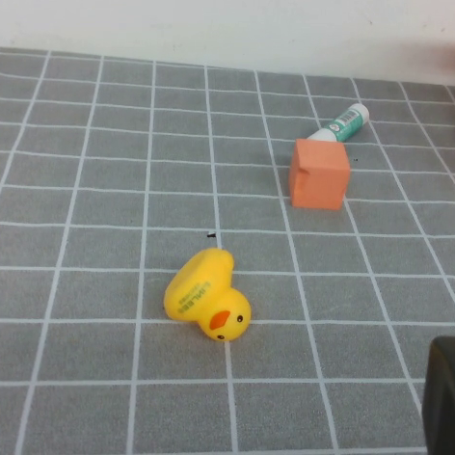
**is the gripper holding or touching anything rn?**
No, it doesn't appear to be holding or touching anything.

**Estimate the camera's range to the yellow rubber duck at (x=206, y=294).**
Around 31.7 cm.

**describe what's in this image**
A yellow rubber duck lies on a gray gridded surface, with an orange block and a white and green cylindrical item farther back.

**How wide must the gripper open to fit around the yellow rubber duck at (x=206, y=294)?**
I'd put it at 4.7 cm.

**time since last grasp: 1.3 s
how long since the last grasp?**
1.3 s

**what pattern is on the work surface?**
white grid lines

